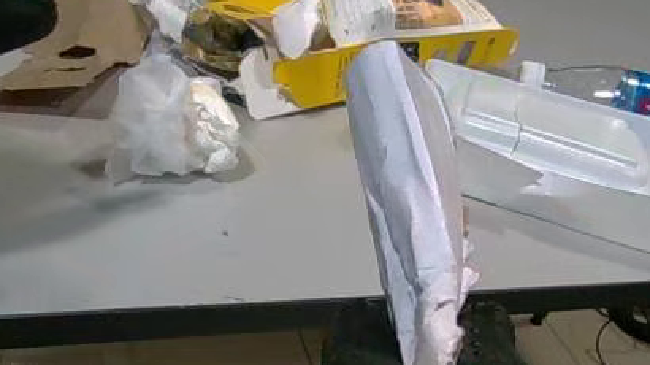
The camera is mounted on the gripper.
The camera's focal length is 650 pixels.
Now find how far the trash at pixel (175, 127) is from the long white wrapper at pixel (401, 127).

20.0 cm or so.

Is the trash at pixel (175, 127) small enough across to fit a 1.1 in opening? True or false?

false

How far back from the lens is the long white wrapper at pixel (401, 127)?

The long white wrapper at pixel (401, 127) sits about 9.0 cm away.

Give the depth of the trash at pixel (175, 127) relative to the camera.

About 26.6 cm from the camera.

